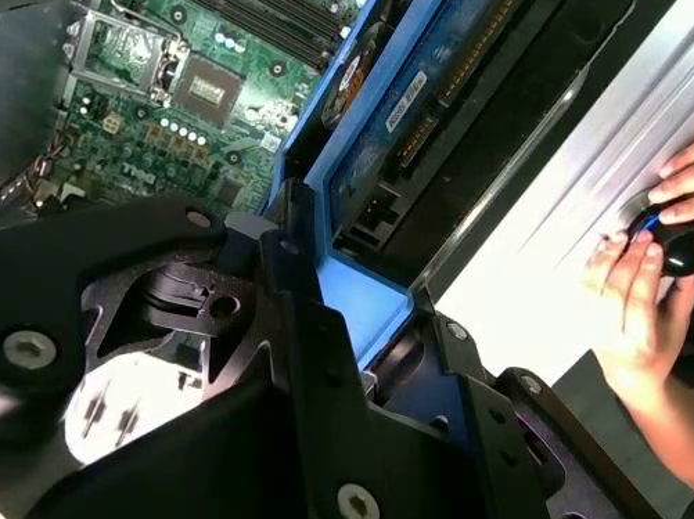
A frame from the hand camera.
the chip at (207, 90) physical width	41 millimetres.
